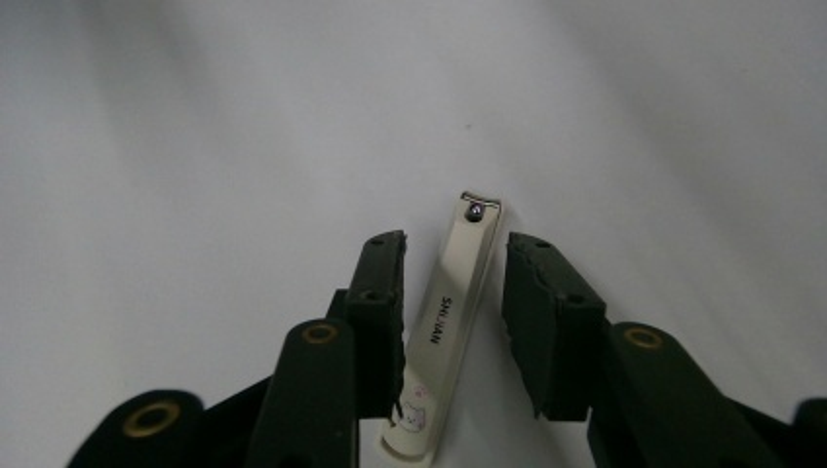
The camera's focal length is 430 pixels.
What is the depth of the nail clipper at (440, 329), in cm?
11.6
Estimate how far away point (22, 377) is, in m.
0.139
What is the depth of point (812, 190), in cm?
11.2
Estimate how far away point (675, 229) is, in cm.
11.5
